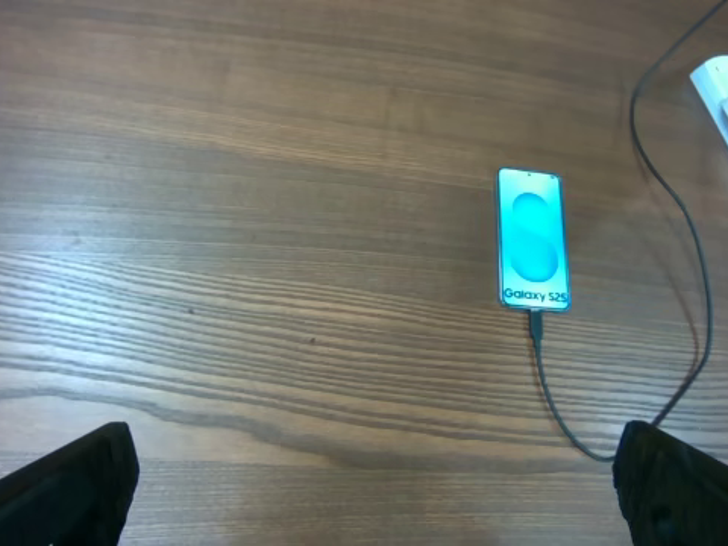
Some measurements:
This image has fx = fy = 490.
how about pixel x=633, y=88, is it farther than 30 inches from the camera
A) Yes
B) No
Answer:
B) No
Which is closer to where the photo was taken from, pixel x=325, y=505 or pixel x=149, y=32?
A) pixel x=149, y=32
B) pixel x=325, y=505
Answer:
B) pixel x=325, y=505
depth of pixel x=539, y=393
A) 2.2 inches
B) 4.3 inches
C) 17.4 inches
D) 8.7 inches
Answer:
C) 17.4 inches
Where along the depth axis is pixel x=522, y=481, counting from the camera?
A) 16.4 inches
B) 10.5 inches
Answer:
A) 16.4 inches
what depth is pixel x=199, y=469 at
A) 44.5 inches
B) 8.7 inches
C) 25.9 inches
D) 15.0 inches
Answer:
D) 15.0 inches
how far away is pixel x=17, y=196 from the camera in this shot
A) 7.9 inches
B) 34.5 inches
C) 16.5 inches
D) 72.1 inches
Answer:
C) 16.5 inches
